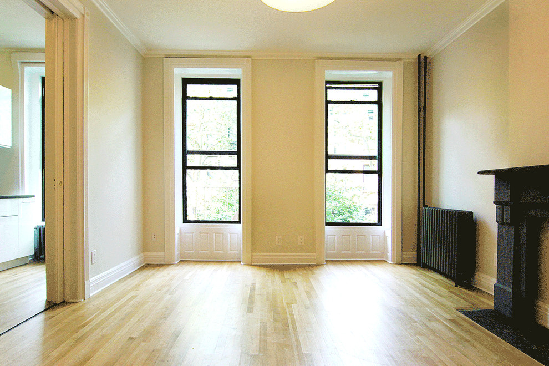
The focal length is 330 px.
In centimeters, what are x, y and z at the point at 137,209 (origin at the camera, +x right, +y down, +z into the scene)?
(-185, 35, 445)

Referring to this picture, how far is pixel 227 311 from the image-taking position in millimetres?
2793

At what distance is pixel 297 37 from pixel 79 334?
12.6ft

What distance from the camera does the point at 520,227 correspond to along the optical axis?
262cm

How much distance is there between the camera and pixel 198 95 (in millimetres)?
5047

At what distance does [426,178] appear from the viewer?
4.71m

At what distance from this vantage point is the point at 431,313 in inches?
109

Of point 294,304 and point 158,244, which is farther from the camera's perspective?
point 158,244

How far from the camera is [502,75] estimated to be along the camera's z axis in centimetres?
318

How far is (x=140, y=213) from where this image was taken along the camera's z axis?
4.57m

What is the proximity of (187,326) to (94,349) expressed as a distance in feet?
2.02

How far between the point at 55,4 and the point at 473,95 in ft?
13.6

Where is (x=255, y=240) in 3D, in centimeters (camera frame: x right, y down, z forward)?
(-27, 82, 470)

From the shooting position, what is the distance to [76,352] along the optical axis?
206 cm

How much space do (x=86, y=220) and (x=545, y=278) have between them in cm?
388

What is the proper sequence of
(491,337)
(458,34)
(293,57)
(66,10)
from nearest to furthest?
1. (491,337)
2. (66,10)
3. (458,34)
4. (293,57)

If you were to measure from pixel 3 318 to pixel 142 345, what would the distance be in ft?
4.42

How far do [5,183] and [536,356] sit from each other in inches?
231

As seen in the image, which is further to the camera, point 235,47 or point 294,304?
point 235,47

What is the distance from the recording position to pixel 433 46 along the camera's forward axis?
4.42m

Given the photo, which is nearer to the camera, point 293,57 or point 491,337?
point 491,337

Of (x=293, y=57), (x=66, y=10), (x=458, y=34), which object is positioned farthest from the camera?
(x=293, y=57)

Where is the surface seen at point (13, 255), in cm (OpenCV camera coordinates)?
(-340, 94, 429)
